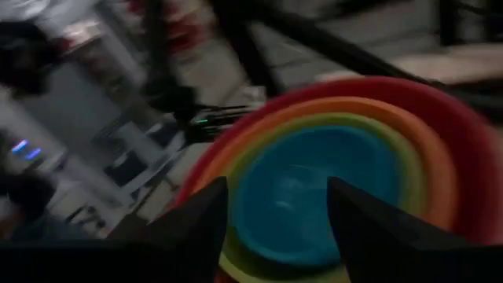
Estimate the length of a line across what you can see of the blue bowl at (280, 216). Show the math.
Physical span ≈ 12.6 cm
Opposite edges: (254, 251), (373, 136)
Apparent span = √((373 − 254)² + (251 − 136)²) = 165 px
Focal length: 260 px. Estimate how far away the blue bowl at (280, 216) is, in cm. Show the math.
Distance = focal length × physical span / apparent span = 260 × 12.6 / 165 = 19.9 cm
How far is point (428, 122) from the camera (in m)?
0.184
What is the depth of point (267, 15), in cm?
27.6
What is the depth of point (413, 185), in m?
0.161
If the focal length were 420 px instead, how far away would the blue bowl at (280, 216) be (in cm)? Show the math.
Distance = focal length × physical span / apparent span = 420 × 12.6 / 165 = 32.1 cm
